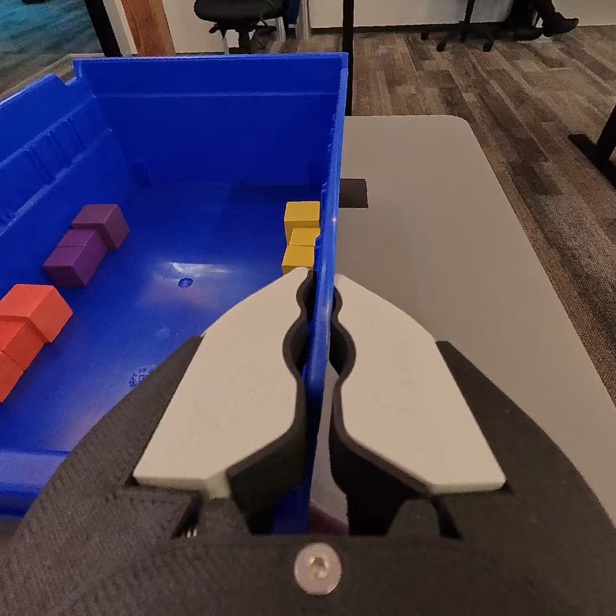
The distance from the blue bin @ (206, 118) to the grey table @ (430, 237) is 0.207 metres.
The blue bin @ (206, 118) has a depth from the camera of 0.318 metres.
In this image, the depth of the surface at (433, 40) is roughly 3.519 metres.
